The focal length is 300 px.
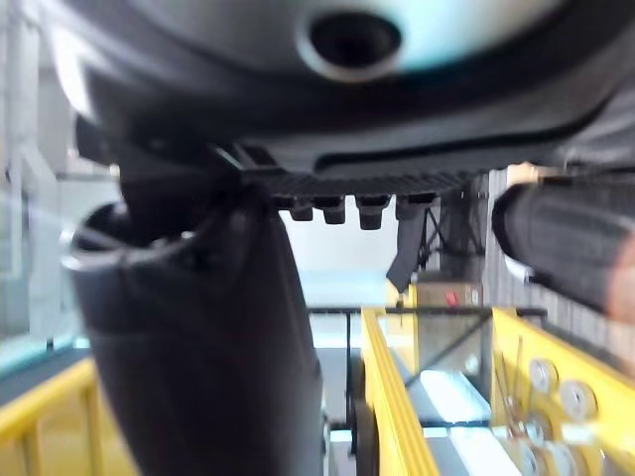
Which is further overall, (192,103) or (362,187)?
(362,187)

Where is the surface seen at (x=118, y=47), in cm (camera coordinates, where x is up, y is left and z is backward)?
(2.8, 2.9, -4.2)

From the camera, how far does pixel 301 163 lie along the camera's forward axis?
5.8 cm

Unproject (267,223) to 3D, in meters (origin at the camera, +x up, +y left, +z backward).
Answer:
(0.004, 0.012, -0.066)

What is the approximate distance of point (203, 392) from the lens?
0.062 m

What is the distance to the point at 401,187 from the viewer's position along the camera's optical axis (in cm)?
7.5

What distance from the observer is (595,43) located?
0.040 metres

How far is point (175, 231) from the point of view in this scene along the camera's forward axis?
0.064 meters

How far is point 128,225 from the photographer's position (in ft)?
0.209

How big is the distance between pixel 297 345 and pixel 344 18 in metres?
0.066

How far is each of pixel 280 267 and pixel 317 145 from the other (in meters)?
0.029

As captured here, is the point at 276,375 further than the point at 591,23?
Yes

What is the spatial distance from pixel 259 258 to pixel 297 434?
48 mm

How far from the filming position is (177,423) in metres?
0.063

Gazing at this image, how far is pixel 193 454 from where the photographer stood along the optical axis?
6.6 cm

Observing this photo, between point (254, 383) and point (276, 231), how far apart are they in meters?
0.034
